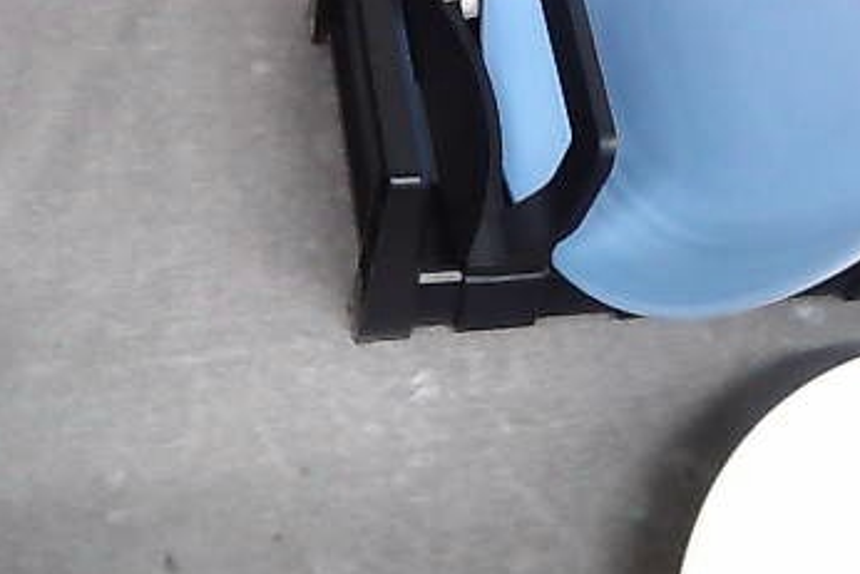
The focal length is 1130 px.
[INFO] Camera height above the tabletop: 29.4 cm
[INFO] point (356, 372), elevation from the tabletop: 0.0 cm
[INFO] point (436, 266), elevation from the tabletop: 2.4 cm
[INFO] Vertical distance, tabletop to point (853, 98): 10.2 cm
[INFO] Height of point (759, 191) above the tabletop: 7.0 cm
